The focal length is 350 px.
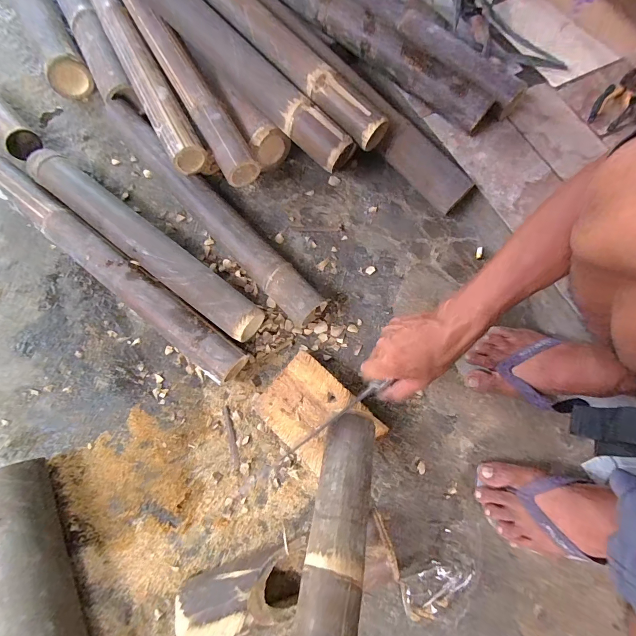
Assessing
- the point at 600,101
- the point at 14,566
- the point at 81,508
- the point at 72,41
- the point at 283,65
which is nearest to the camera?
the point at 14,566

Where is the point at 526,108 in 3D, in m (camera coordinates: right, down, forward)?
(0.373, -0.376, 0.624)

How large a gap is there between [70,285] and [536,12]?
1024mm

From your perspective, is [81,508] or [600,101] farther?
[600,101]

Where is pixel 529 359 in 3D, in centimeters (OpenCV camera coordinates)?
(30.5, 6.0, 50.3)

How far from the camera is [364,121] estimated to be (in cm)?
53.0

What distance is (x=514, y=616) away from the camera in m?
0.458

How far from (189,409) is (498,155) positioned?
2.192 ft

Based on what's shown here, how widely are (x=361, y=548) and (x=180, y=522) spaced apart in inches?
11.38

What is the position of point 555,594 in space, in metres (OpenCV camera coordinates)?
(0.310, 0.361, 0.455)

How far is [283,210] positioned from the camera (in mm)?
628

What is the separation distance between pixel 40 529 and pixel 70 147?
0.651 m

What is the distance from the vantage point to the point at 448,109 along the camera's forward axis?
22.85 inches

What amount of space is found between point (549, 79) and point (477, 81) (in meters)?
0.175

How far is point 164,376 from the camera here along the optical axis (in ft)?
1.813

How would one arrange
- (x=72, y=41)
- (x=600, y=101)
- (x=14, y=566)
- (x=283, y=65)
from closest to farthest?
(x=14, y=566), (x=283, y=65), (x=600, y=101), (x=72, y=41)

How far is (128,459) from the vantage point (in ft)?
1.695

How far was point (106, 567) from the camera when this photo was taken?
0.483 m

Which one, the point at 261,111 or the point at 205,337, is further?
the point at 261,111

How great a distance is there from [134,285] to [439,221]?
1.694 feet

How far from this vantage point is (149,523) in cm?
49.6

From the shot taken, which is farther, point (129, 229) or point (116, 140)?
point (116, 140)

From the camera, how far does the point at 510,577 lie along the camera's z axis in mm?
467
